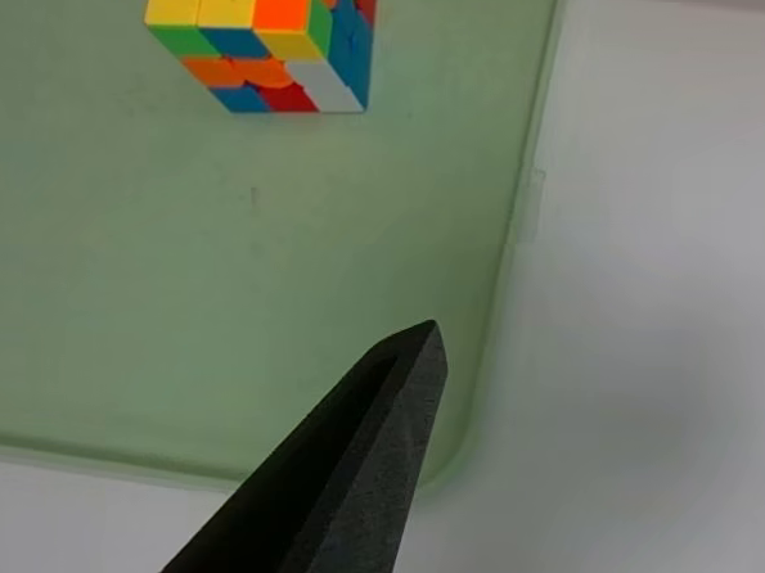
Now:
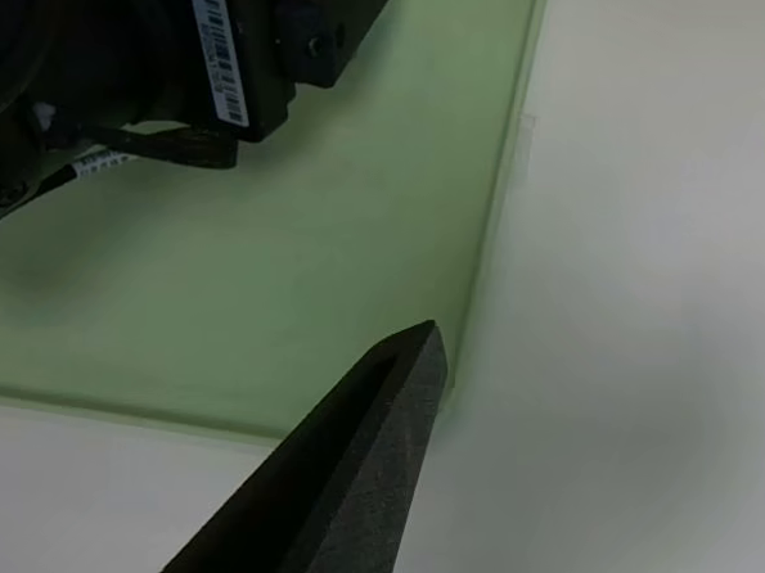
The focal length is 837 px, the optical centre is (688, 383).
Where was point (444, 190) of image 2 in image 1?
[450, 243]
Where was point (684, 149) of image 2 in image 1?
[691, 206]
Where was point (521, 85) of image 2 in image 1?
[530, 138]
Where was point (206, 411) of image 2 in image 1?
[206, 462]
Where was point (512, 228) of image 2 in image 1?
[518, 282]
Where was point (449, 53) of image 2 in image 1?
[458, 104]
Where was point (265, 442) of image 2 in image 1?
hidden
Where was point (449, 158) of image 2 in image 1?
[456, 210]
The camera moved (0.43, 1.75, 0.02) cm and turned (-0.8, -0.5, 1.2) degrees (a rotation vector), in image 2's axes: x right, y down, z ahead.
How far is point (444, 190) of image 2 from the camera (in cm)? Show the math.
In image 1: (450, 243)
Lens distortion: small
Corrected for the turn = (450, 243) rotated by (0.8, 0.5, -1.2) degrees = (454, 236)
Shift in y = 236 - 190 = 46 px
Pixels from centre = 236 - 383 = -147 px
Depth = (focal length × move down - pixels from centre × move ahead) / shift = (837 × 1.75 - (-147) × 0.02) / 46 = (1464.75 - (-2.94)) / 46 = 1467.69 / 46 = 31.9 cm
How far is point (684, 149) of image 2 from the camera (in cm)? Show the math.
In image 1: (691, 206)
Lens distortion: small
Corrected for the turn = (691, 206) rotated by (0.8, 0.5, -1.2) degrees = (694, 194)
Shift in y = 194 - 149 = 45 px
Pixels from centre = 194 - 383 = -189 px
Depth = (focal length × move down - pixels from centre × move ahead) / shift = (837 × 1.75 - (-189) × 0.02) / 45 = (1464.75 - (-3.78)) / 45 = 1468.53 / 45 = 32.6 cm
